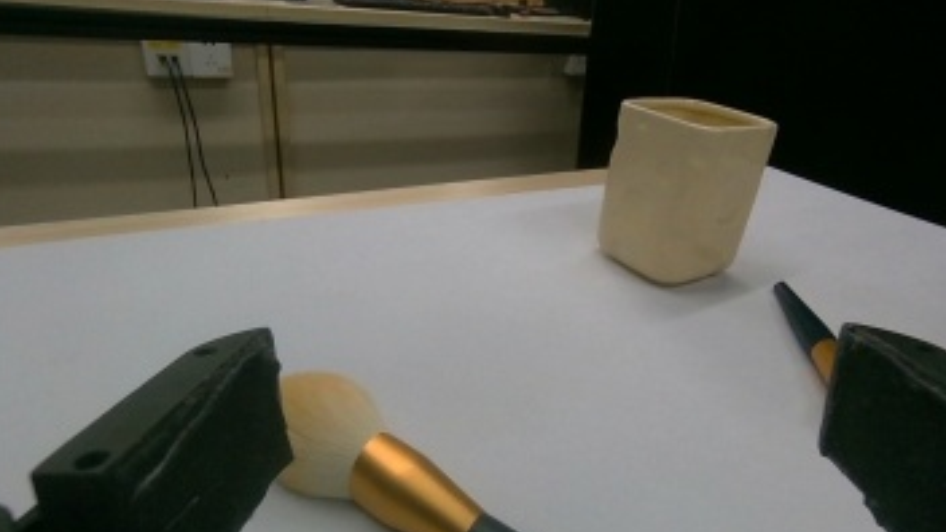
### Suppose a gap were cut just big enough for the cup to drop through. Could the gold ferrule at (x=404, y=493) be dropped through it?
Yes.

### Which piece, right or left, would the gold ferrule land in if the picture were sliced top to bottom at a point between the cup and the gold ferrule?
Left.

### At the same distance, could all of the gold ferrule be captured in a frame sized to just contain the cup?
Yes.

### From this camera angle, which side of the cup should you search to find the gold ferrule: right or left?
Left.

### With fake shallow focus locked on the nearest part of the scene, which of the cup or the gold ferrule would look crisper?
The gold ferrule.

